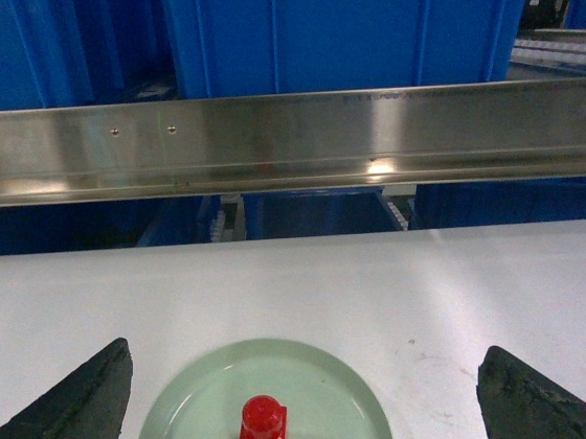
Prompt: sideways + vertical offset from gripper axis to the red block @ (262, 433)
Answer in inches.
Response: Left: 0.5 in / down: 6.4 in.

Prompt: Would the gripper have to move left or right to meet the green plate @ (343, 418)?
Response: Right.

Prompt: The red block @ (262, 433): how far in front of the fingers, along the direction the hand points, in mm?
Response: 102 mm.

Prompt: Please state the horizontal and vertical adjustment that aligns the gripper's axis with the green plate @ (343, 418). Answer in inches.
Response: Right: 2.0 in / down: 7.8 in.

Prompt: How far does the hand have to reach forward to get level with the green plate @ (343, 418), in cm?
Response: 14.3 cm.

